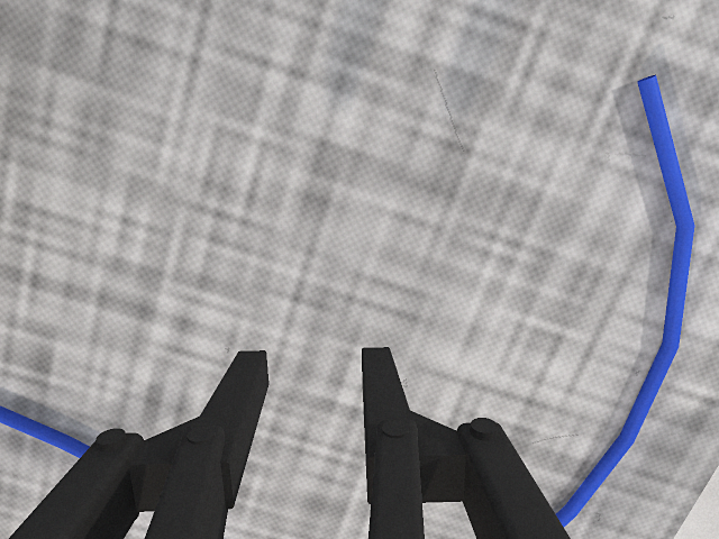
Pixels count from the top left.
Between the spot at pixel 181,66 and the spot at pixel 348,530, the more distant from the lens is the spot at pixel 348,530.
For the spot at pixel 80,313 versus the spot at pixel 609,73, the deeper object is the spot at pixel 80,313.
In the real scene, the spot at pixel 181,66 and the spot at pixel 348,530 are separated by 0.156 meters, point to point.
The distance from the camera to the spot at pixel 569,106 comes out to 0.141 meters.
